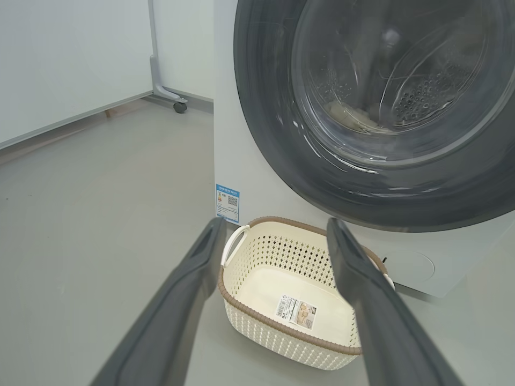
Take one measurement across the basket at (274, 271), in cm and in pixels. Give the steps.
Real size ≈ 27.7 cm
Edge pixels: (256, 219), (309, 366)
Size in the image = √((309 - 256)² + (366 - 219)²) = 156 px
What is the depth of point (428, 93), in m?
0.414
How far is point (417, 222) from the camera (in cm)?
43.2
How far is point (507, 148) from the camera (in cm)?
35.2
